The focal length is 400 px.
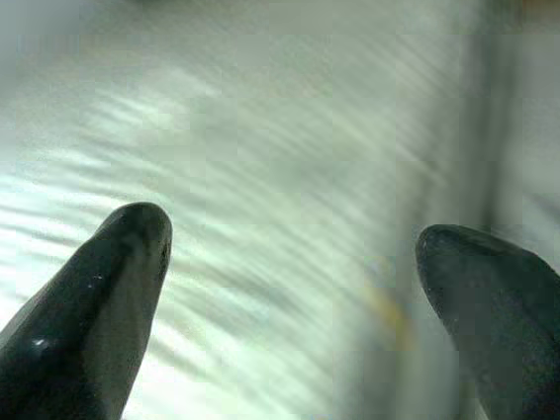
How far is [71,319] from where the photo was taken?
5.9 cm

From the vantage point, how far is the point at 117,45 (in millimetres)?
809

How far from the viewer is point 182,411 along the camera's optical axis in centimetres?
22.7

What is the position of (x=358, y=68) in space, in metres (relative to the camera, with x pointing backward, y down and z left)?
(-0.436, -0.154, -0.085)

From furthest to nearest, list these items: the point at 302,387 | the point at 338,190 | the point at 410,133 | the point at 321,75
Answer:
the point at 321,75 > the point at 410,133 > the point at 338,190 > the point at 302,387

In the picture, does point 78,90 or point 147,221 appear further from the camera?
point 78,90

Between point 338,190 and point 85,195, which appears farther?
point 85,195

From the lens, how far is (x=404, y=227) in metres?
0.318

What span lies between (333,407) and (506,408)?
168mm

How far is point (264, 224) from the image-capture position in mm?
313

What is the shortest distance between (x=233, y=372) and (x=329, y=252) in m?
0.100

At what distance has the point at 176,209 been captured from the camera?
363mm

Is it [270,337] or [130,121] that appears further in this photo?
[130,121]

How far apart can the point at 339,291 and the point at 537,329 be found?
0.654ft

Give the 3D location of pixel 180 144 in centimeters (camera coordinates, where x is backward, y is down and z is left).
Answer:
(-44.4, -7.3, 11.1)

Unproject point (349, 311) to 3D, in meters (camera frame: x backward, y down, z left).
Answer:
(-0.254, 0.064, -0.044)

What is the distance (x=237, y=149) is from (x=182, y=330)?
0.195 m

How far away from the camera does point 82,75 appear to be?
29.91 inches

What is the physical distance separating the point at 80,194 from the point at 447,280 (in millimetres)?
435

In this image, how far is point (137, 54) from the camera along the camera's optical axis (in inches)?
29.22

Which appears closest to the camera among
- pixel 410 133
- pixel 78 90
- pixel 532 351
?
pixel 532 351

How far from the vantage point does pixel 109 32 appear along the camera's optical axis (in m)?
0.833

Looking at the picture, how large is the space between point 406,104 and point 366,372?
259 mm
